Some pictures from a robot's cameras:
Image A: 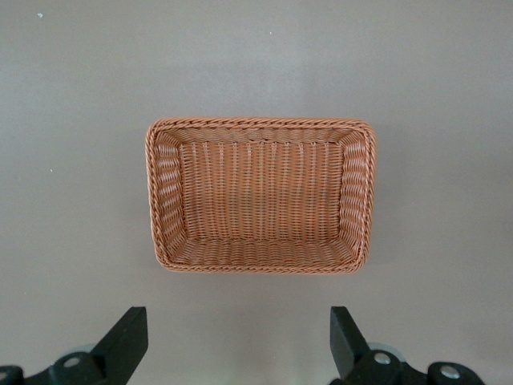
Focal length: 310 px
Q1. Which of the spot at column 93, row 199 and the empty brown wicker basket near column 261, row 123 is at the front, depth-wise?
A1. the empty brown wicker basket near column 261, row 123

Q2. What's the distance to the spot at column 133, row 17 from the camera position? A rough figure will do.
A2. around 48 cm

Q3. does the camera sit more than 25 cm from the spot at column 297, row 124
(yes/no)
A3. yes

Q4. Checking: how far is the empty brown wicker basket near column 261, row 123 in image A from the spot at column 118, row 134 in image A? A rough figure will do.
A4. around 25 cm

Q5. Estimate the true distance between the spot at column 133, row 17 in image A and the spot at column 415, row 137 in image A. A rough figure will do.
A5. around 49 cm

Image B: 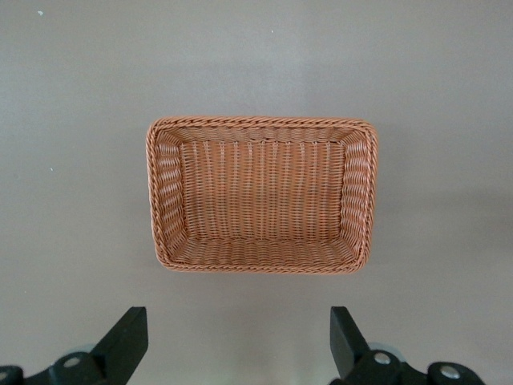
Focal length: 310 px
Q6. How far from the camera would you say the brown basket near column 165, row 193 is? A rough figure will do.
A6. around 49 cm

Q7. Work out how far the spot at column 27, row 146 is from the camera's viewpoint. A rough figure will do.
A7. around 52 cm

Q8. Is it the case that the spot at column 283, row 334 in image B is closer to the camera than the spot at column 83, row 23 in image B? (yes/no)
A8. no

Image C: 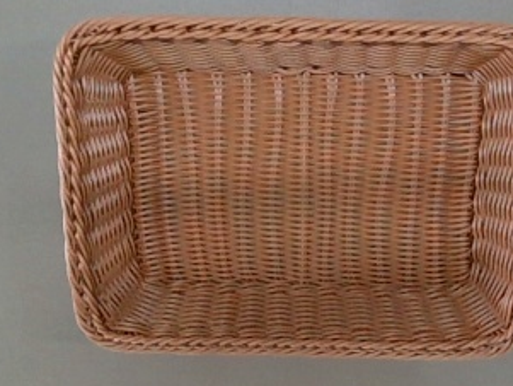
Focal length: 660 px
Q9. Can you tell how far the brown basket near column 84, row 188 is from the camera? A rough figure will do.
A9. around 49 cm

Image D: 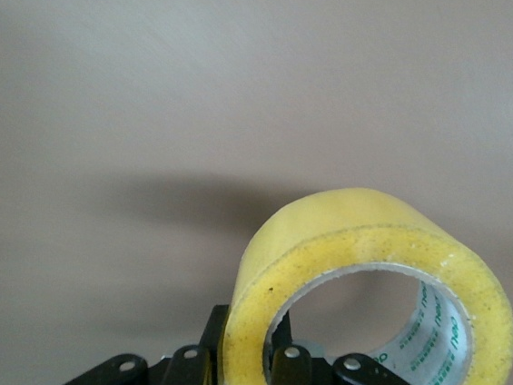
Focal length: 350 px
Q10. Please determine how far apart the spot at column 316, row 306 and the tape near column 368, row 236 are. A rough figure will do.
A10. around 15 cm

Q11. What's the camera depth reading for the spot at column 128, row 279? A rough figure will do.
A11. around 24 cm

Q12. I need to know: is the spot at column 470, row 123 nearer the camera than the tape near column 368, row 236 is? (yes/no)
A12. no

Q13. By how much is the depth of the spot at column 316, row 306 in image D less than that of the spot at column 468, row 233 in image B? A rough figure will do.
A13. 29 cm

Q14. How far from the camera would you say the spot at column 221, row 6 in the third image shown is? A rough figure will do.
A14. around 50 cm

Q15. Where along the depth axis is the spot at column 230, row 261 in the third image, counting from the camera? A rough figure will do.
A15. around 54 cm

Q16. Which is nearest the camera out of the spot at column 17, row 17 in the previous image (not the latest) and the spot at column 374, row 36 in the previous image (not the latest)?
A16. the spot at column 374, row 36 in the previous image (not the latest)

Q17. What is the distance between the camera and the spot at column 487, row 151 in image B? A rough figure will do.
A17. around 51 cm

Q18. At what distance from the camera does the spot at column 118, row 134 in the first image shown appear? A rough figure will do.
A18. around 52 cm

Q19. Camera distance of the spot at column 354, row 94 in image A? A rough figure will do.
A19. around 50 cm

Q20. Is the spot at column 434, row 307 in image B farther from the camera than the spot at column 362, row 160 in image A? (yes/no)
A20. yes

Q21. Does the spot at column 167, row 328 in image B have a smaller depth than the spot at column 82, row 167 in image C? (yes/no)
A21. no

